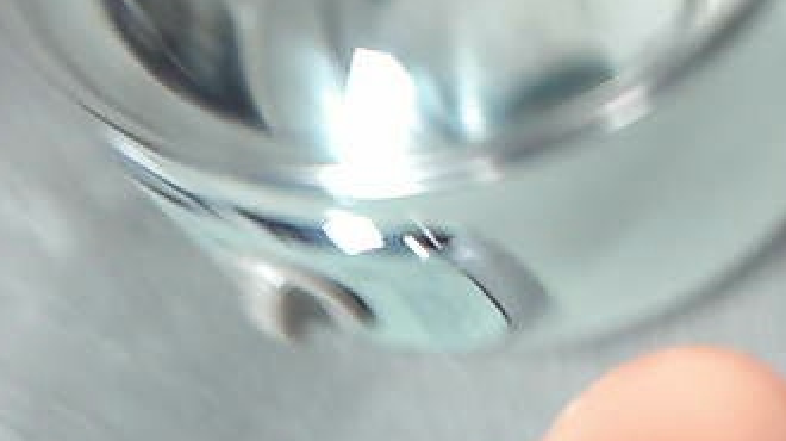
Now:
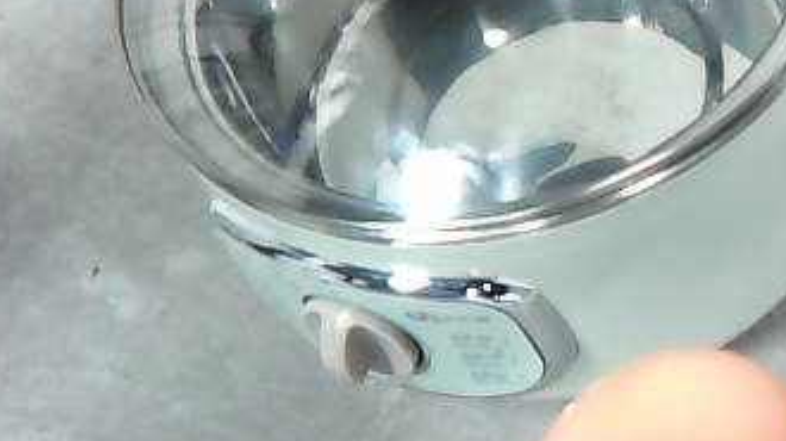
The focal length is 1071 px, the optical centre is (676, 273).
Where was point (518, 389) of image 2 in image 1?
[480, 346]
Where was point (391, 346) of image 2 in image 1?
[335, 307]
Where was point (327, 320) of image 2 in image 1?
[259, 280]
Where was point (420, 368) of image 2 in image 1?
[369, 326]
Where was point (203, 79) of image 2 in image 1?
out of view
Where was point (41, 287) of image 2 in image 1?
out of view
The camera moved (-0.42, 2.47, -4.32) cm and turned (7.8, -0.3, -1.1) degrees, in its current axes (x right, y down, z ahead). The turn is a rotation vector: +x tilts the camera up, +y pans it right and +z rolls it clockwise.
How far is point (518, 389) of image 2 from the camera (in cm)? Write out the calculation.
In image 1: (480, 346)
Lens distortion: small
Corrected for the turn = (480, 346) rotated by (-7.8, 0.3, 1.1) degrees = (479, 491)
Disparity in y = 491 - 389 = 102 px
Pixels from centre = 491 - 273 = 218 px
Depth = (focal length * move down - pixels from centre * move ahead) / disparity = (1071 * 2.47 - 218 * (-4.32)) / 102 = (2645.37 - (-941.76)) / 102 = 3587.13 / 102 = 35.2 cm
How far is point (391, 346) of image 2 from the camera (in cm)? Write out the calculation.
In image 1: (335, 307)
Lens distortion: small
Corrected for the turn = (335, 307) rotated by (-7.8, 0.3, 1.1) degrees = (335, 448)
Disparity in y = 448 - 346 = 102 px
Pixels from centre = 448 - 273 = 175 px
Depth = (focal length * move down - pixels from centre * move ahead) / disparity = (1071 * 2.47 - 175 * (-4.32)) / 102 = (2645.37 - (-756)) / 102 = 3401.37 / 102 = 33.3 cm
